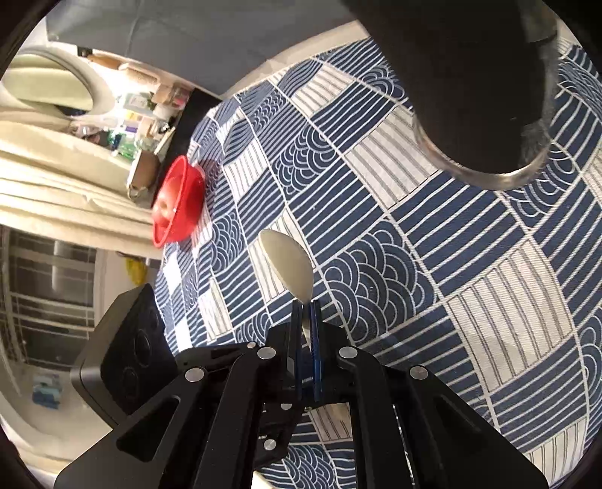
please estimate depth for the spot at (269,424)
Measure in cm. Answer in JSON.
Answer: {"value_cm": 10.5}
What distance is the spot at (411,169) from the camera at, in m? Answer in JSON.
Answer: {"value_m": 0.153}
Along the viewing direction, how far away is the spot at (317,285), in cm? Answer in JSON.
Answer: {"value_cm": 19.5}
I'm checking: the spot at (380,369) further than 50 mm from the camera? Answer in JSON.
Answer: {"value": true}
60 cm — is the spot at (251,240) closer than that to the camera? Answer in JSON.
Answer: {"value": true}
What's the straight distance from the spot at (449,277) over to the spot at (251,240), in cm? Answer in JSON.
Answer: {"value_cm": 21.0}
